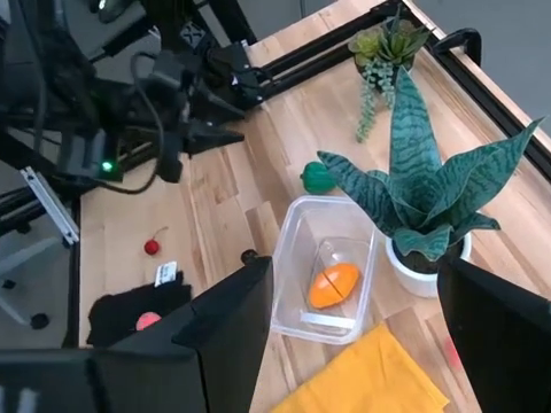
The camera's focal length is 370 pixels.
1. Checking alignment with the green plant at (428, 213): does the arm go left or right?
right
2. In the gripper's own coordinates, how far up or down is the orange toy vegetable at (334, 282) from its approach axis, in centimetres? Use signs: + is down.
+20.2
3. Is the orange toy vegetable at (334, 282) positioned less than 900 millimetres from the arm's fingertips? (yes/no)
yes
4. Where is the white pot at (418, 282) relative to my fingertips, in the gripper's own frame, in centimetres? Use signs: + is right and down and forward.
(+9.4, +17.3, +26.9)
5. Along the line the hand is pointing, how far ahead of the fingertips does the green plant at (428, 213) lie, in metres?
0.228
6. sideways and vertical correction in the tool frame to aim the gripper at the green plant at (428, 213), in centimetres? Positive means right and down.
(+8.5, +7.2)
